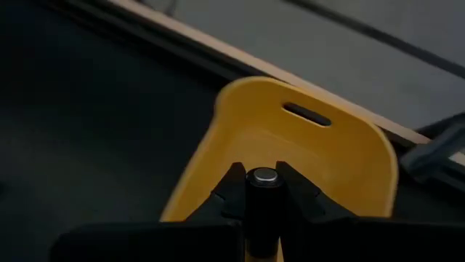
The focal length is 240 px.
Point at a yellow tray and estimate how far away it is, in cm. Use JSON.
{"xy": [339, 153], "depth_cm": 15.4}
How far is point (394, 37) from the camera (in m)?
1.043
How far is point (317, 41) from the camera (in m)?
1.009
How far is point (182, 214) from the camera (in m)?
0.143
